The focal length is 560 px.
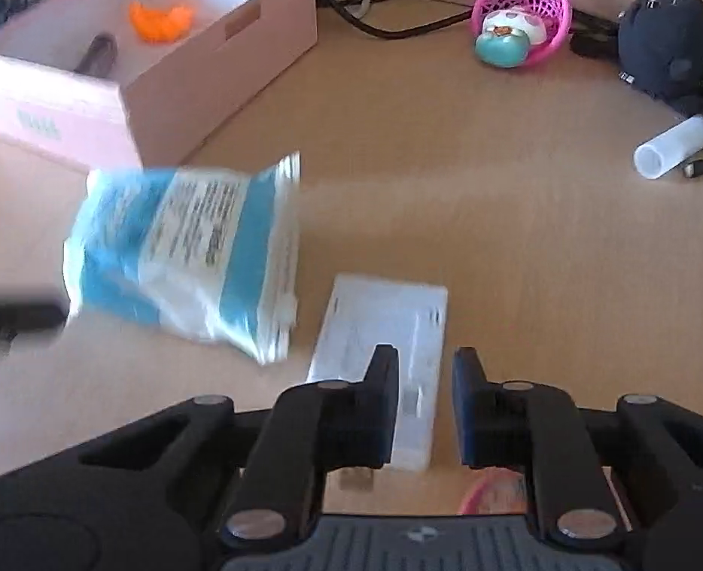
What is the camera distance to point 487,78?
380 mm

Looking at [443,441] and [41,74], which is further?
[41,74]

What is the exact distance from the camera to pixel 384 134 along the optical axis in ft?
1.107

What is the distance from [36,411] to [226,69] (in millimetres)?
228

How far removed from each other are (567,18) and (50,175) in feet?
1.241

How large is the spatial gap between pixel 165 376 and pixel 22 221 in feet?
0.511

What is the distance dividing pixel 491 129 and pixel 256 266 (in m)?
0.195

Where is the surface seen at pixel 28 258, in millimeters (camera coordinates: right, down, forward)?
(-183, -11, 281)

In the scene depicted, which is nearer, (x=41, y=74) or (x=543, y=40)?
(x=41, y=74)

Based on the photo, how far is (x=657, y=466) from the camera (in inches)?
2.56

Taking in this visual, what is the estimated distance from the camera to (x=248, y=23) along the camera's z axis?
1.088ft

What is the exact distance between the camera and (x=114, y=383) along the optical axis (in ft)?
0.763

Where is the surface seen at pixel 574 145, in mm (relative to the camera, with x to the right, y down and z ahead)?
(140, -87, 327)

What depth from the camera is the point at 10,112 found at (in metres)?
0.328

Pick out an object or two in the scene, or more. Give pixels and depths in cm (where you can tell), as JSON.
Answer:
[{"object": "open pink box", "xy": [62, 111], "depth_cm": 29.5}, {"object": "orange toy", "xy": [159, 21], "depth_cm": 41.4}, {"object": "pink net", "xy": [521, 10]}, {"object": "black plush", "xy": [668, 36], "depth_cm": 30.4}, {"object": "flat white box", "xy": [385, 322], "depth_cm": 22.5}, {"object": "blue-and-white wipes pack", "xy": [190, 247], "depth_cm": 22.0}]

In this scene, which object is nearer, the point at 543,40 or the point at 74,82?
the point at 74,82

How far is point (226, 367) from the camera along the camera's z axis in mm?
238

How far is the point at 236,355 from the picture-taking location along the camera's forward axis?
0.790 ft
